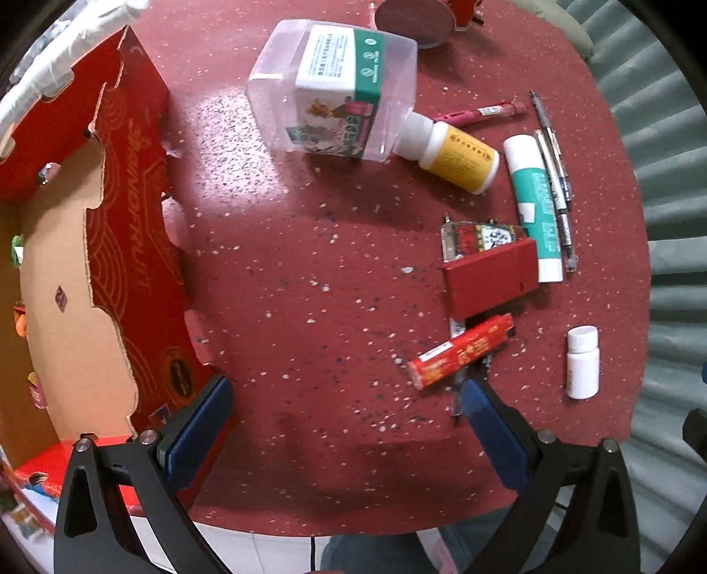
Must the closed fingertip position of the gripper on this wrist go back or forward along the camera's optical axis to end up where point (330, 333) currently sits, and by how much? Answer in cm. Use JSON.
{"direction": "forward", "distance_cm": 3.5}

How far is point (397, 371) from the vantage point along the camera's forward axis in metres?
0.169

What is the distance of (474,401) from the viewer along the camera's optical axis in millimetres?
105

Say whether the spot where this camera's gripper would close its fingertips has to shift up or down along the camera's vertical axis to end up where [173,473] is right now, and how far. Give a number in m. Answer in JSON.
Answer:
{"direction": "down", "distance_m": 0.021}

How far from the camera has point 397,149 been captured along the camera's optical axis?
147 millimetres

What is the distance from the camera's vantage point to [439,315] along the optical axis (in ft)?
0.558

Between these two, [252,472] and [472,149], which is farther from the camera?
[252,472]

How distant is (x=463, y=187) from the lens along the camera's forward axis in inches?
6.12

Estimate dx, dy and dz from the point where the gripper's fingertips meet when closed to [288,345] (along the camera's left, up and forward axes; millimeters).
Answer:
(38, 6, 33)

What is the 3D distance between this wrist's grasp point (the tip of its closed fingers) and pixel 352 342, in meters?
0.037

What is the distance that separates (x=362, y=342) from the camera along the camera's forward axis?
0.167m

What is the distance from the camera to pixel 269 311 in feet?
0.531

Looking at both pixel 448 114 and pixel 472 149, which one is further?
pixel 448 114

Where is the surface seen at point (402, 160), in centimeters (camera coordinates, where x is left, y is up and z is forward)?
(-3.6, 9.4, 16.5)

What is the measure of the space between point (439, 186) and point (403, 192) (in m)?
0.027

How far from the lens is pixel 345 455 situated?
16.8 centimetres

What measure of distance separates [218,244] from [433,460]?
0.218m

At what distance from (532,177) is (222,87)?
0.820 feet

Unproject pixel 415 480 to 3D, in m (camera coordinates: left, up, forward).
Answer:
(-0.051, -0.143, 0.173)

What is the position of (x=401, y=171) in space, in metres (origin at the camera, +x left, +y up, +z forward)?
(-0.035, 0.085, 0.166)

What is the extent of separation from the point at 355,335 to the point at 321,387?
0.133ft

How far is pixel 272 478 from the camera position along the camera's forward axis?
0.164 meters

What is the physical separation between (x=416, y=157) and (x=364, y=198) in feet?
0.142

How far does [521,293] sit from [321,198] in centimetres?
14.2
